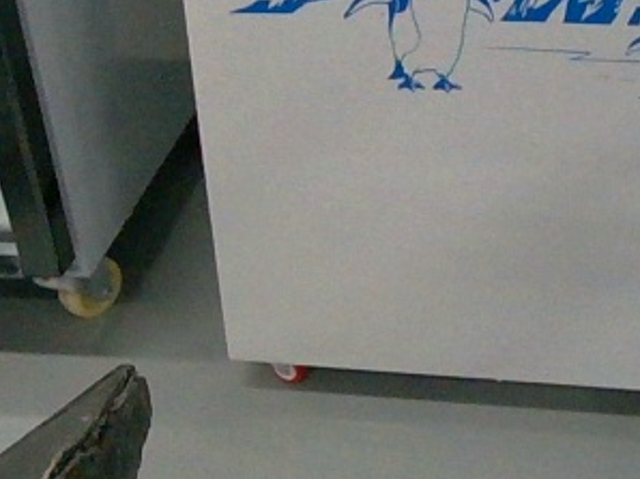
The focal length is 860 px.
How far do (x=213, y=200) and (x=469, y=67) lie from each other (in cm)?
22.6

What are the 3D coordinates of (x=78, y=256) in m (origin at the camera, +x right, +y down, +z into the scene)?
(-0.210, 0.015, 0.777)

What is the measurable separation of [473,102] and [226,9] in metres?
0.186

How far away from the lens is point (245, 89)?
638 millimetres

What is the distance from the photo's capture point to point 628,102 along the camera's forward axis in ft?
1.884

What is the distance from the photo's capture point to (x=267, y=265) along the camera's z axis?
2.365 feet

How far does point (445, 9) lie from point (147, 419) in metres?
0.514

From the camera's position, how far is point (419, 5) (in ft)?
1.887

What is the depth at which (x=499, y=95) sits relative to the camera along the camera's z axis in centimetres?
60.2

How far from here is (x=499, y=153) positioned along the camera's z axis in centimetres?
62.4

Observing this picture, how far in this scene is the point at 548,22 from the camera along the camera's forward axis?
555 millimetres

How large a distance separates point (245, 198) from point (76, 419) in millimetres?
602

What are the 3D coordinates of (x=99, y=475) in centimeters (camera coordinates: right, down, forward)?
(-2.2, 2.4, 9.0)

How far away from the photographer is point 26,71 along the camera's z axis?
696mm

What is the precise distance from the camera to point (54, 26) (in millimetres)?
716

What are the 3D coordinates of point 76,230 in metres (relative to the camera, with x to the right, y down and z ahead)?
(-0.209, -0.008, 0.767)
